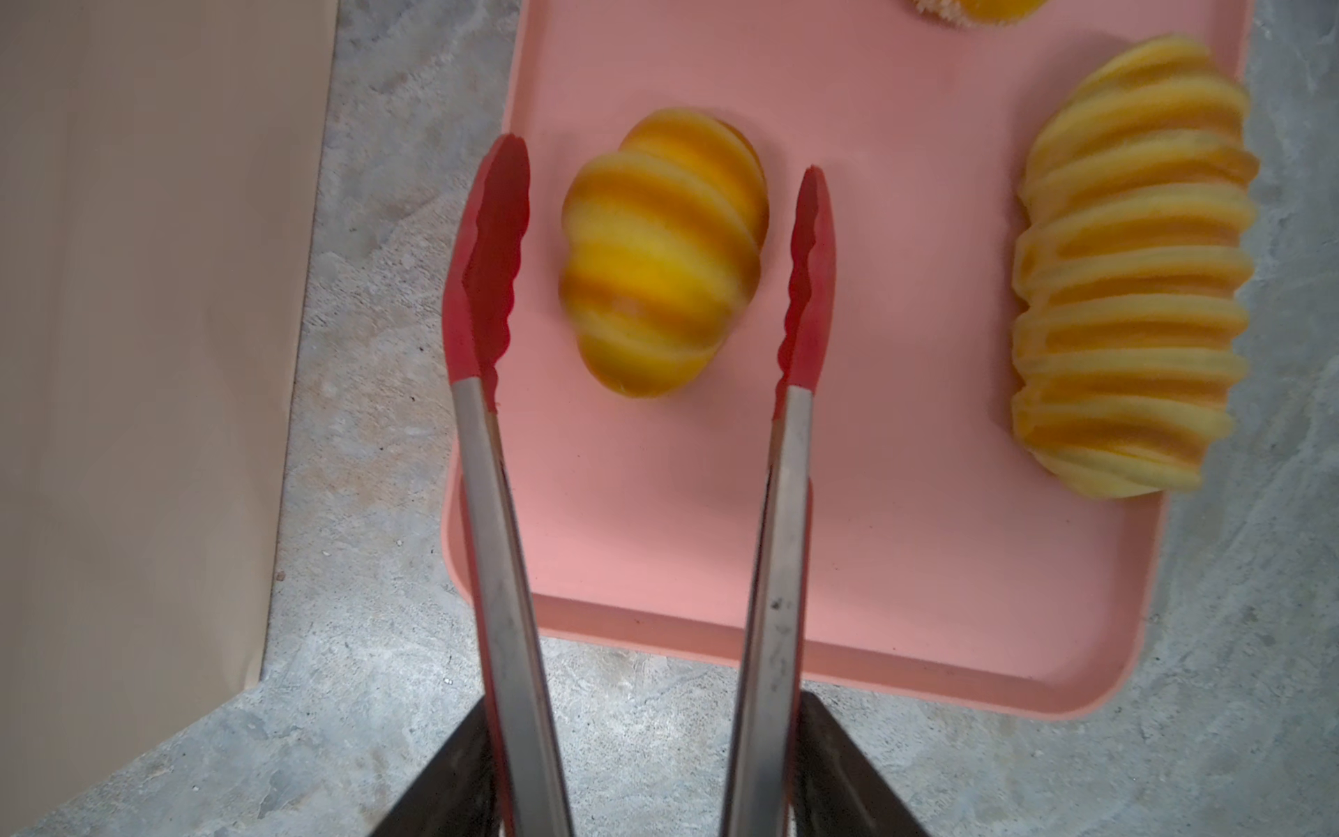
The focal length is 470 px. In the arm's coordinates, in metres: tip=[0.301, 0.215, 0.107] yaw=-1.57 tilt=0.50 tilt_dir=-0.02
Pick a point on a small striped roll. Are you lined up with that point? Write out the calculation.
Small striped roll: at (663, 253)
Where the gripper would land: (636, 598)
Gap right in the image ≈ 0.007 m
Gap up in the image ≈ 0.105 m
Image right, in the arm's axes = (cos(yaw), sin(yaw)) = (cos(-1.57), sin(-1.57)) = (0.001, -1.000)
Image up, in the arm's axes = (-sin(yaw), cos(yaw)) = (1.000, 0.001)
Move = gap right × image right + gap up × image up = 0.007 × (0.001, -1.000) + 0.105 × (1.000, 0.001) = (0.105, -0.007) m
New position = tip + move = (0.301, 0.215) + (0.105, -0.007) = (0.406, 0.208) m
Distance to move = √(0.105² + (-0.007)²) = 0.105 m
Lined up (within 0.02 m)? 0.105 ≥ 0.02, so no
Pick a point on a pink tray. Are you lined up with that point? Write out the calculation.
Pink tray: at (905, 508)
Where the gripper would land: (636, 598)
Gap right in the image ≈ 0.106 m
Gap up in the image ≈ 0.032 m
Image right, in the arm's axes = (cos(yaw), sin(yaw)) = (cos(-1.57), sin(-1.57)) = (0.001, -1.000)
Image up, in the arm's axes = (-sin(yaw), cos(yaw)) = (1.000, 0.001)
Move = gap right × image right + gap up × image up = 0.106 × (0.001, -1.000) + 0.032 × (1.000, 0.001) = (0.032, -0.106) m
New position = tip + move = (0.301, 0.215) + (0.032, -0.106) = (0.333, 0.109) m
Distance to move = √(0.032² + (-0.106)²) = 0.111 m
Lined up (within 0.02 m)? 0.111 ≥ 0.02, so no
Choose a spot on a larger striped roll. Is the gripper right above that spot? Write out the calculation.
Larger striped roll: at (1134, 276)
Where the gripper would land: (636, 598)
Gap right in the image ≈ 0.159 m
Gap up in the image ≈ 0.105 m
Image right, in the arm's axes = (cos(yaw), sin(yaw)) = (cos(-1.57), sin(-1.57)) = (0.001, -1.000)
Image up, in the arm's axes = (-sin(yaw), cos(yaw)) = (1.000, 0.001)
Move = gap right × image right + gap up × image up = 0.159 × (0.001, -1.000) + 0.105 × (1.000, 0.001) = (0.105, -0.159) m
New position = tip + move = (0.301, 0.215) + (0.105, -0.159) = (0.406, 0.056) m
Distance to move = √(0.105² + (-0.159)²) = 0.191 m
Lined up (within 0.02 m)? 0.191 ≥ 0.02, so no
